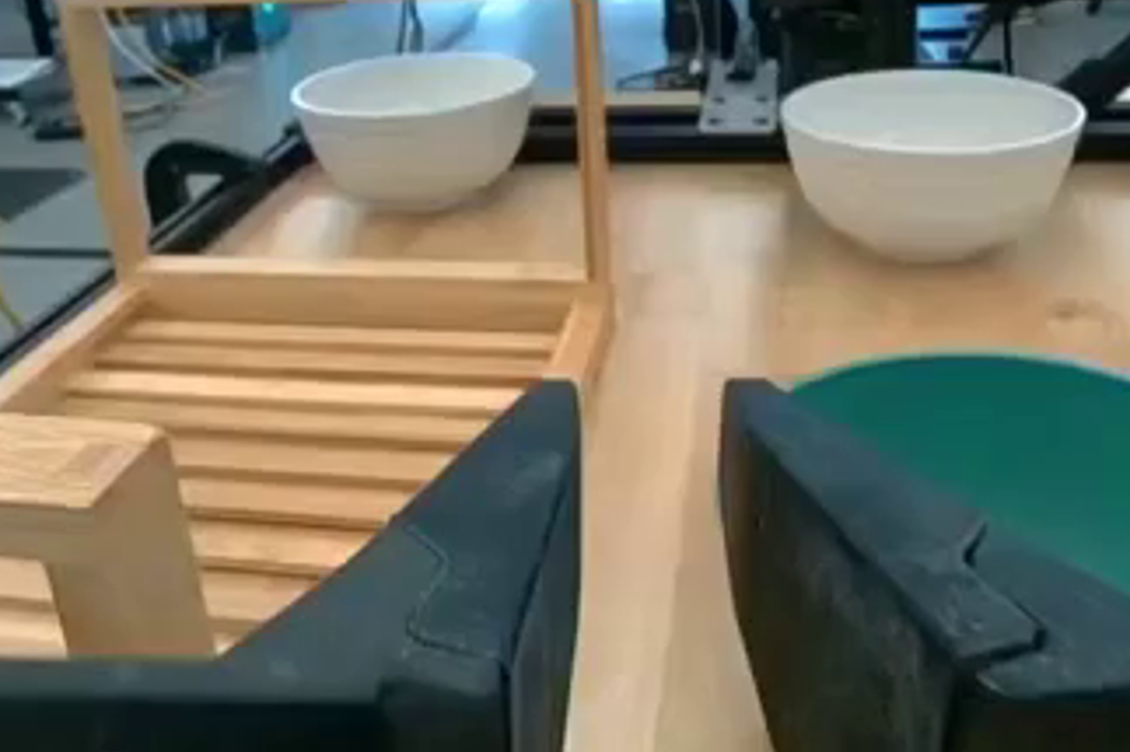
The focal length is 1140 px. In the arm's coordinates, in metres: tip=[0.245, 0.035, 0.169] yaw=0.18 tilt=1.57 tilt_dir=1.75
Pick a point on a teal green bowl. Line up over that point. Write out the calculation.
Teal green bowl: pixel (1128, 480)
Spot straight below the gripper: below the picture
Gap right in the picture ~ 0.143 m
Gap up in the picture ~ 0.183 m
Picture right, in the arm's axes = (cos(yaw), sin(yaw)) = (cos(0.18), sin(0.18)) = (0.984, 0.179)
Picture up, in the arm's axes = (-sin(yaw), cos(yaw)) = (-0.179, 0.984)
Move = gap right * picture right + gap up * picture up = 0.143 * (0.984, 0.179) + 0.183 * (-0.179, 0.984) = (0.108, 0.206) m
New position = tip + move = (0.245, 0.035) + (0.108, 0.206) = (0.353, 0.241) m
Distance to move = sqrt(0.108**2 + 0.206**2) = 0.233 m
Lined up before moving (within 0.02 m)? 0.233 >= 0.02, so no
